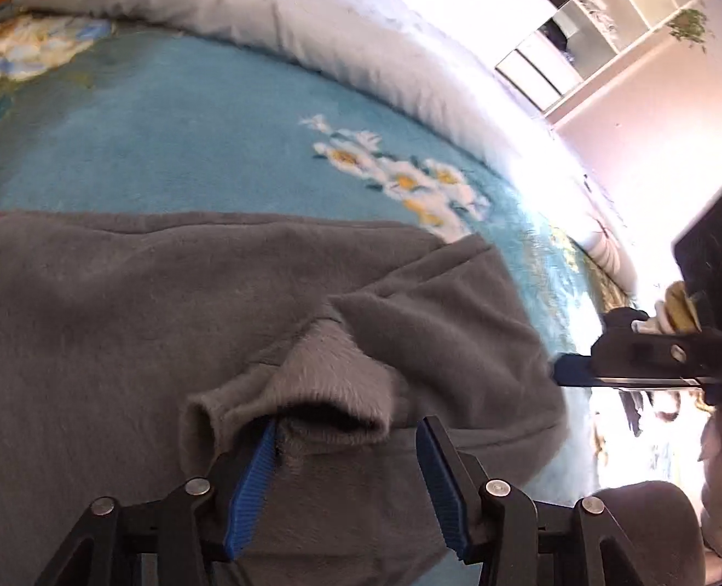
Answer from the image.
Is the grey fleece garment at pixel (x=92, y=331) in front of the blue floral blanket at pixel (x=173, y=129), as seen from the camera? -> yes
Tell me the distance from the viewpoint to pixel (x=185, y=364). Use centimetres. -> 13.3
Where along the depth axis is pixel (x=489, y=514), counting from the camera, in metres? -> 0.063
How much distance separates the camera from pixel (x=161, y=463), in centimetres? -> 11.0
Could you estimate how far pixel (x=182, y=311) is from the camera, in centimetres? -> 14.2
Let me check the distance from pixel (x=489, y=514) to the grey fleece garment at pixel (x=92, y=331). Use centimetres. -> 16.8
